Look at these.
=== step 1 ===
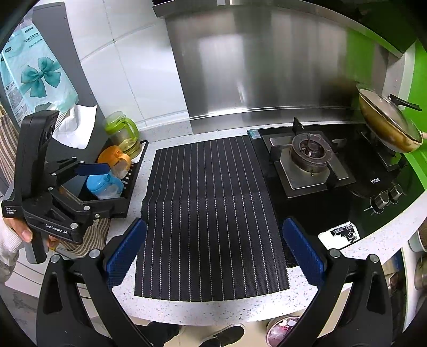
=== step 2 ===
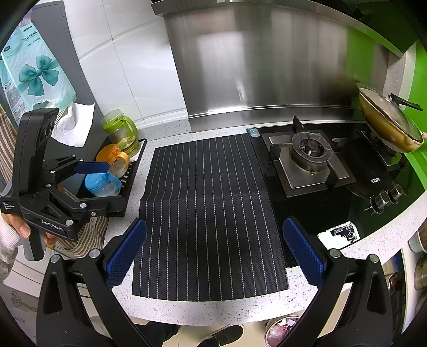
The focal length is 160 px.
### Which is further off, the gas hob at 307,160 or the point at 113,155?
point at 113,155

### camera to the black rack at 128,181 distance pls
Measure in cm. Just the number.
43.4

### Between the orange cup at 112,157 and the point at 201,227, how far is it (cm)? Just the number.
30.6

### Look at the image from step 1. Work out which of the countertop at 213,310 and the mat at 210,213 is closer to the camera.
countertop

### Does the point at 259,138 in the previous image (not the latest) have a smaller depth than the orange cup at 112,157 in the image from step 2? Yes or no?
No

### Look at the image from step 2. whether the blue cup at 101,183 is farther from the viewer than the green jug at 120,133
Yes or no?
No

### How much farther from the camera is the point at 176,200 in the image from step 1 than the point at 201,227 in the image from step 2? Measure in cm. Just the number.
5.4

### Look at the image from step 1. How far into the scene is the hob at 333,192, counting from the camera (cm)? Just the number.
31.4

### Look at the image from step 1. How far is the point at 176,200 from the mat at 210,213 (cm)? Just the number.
8.8

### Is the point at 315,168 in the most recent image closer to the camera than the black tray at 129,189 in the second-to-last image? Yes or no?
Yes

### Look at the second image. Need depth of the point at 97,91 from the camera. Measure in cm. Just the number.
38.6

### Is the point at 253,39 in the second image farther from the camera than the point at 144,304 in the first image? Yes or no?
Yes

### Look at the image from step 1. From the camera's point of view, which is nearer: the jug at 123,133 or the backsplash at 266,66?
backsplash

